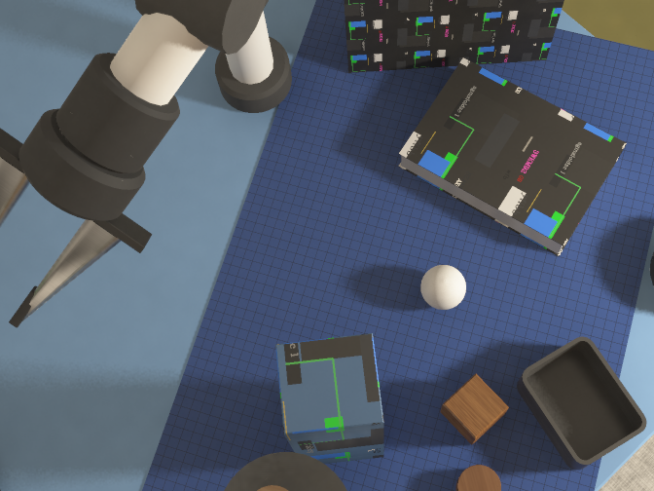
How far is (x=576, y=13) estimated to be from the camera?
149.4 centimetres

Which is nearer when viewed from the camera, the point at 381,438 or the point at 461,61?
the point at 381,438

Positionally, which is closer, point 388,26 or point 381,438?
point 381,438

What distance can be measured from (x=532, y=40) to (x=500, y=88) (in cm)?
5.4

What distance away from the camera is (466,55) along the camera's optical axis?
981mm

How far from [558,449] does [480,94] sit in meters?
0.33

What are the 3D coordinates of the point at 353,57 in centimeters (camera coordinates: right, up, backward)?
(2.5, 17.9, -97.7)

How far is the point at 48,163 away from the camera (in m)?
0.62

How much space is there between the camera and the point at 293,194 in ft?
3.17

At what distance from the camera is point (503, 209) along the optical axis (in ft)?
3.02

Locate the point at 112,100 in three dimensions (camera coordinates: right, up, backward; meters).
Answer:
(-0.127, 0.085, -0.603)

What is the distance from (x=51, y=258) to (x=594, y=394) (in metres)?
0.51

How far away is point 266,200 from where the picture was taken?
3.171ft

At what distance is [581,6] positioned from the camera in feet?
4.83

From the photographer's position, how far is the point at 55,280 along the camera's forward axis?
68.4cm

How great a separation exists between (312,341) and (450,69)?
38.4cm
